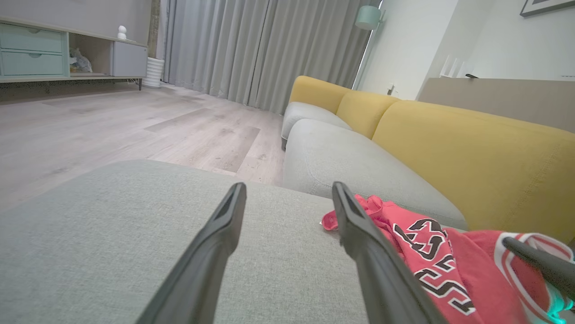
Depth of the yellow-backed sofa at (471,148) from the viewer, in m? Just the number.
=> 0.80
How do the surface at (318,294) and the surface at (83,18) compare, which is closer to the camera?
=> surface at (318,294)
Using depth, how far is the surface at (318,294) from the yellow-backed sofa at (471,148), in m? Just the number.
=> 0.90
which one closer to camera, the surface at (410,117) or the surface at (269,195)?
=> surface at (269,195)
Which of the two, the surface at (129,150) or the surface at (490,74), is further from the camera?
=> surface at (490,74)
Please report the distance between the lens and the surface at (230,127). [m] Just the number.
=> 2.08
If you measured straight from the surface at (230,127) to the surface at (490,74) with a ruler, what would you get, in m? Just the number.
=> 2.04
